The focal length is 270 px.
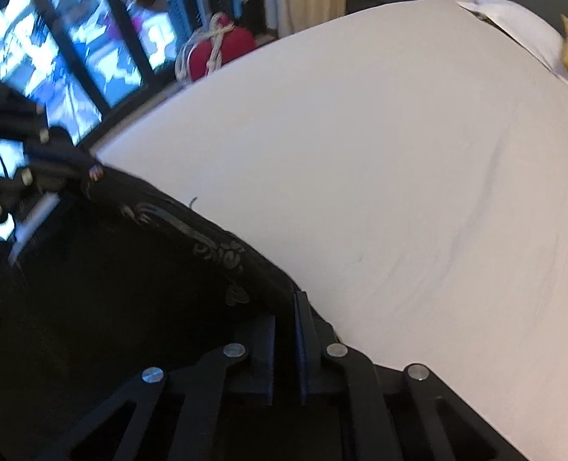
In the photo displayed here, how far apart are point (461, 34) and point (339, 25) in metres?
0.32

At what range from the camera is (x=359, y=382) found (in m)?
0.07

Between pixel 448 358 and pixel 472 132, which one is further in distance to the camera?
pixel 472 132

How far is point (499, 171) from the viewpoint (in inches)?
9.44

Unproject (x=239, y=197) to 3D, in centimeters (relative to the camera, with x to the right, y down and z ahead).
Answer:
(-4.2, -3.1, 24.8)

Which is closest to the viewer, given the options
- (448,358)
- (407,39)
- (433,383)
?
(433,383)

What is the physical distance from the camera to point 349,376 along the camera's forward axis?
70 mm

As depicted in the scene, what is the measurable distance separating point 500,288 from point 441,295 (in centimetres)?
7.3

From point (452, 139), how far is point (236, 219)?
0.27 m

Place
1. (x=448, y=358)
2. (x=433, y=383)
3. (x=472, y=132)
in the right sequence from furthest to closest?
(x=472, y=132)
(x=448, y=358)
(x=433, y=383)

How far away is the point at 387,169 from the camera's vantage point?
24.9 centimetres

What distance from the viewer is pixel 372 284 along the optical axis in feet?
0.68

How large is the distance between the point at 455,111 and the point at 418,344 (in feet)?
0.98

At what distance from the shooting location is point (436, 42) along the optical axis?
36.6 cm

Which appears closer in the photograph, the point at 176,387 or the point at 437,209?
the point at 176,387

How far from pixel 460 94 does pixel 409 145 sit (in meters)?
0.17

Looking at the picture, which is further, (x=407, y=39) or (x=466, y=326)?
(x=407, y=39)

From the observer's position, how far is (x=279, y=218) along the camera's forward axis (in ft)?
0.78

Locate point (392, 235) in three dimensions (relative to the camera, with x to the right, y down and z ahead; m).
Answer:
(0.095, 0.004, 0.221)

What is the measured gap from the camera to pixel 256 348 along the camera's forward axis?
90mm

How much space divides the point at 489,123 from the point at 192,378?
16.78 inches

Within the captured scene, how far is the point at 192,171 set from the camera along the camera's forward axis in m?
0.27

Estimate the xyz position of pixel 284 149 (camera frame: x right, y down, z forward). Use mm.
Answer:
(0, -84, 268)
